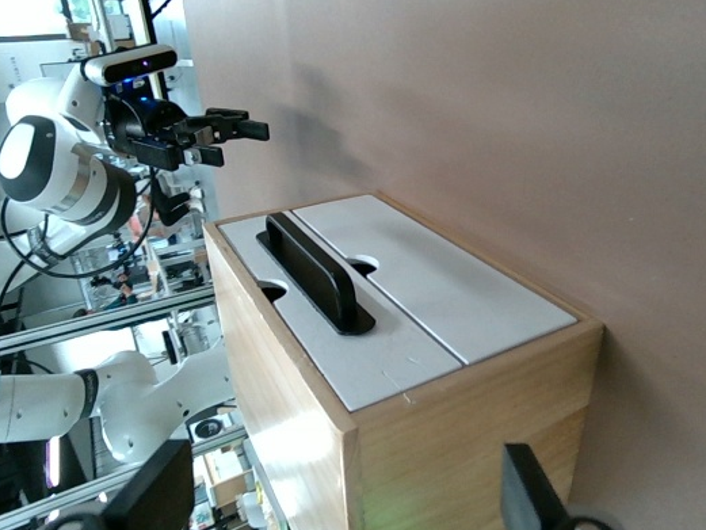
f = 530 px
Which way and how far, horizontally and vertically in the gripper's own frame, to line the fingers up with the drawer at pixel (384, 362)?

1.1 centimeters to the right, 2.2 centimeters down

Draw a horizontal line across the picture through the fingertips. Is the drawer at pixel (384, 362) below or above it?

above

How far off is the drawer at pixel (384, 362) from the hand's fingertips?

16.6 centimeters

